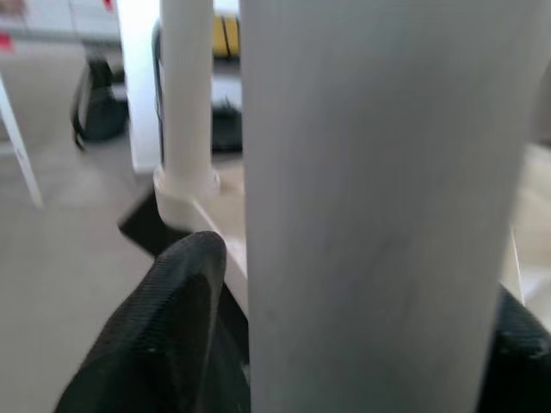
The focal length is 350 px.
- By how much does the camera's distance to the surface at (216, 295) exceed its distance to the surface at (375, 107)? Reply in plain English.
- Roughly 3.5 cm.
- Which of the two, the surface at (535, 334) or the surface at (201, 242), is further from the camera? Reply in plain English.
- I'd go with the surface at (201, 242).
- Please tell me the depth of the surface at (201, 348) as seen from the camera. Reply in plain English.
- It's about 7.1 cm away.
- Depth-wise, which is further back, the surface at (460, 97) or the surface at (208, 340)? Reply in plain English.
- It's the surface at (208, 340).
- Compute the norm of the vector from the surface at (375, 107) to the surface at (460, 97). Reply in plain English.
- Estimated: 1.1 cm.
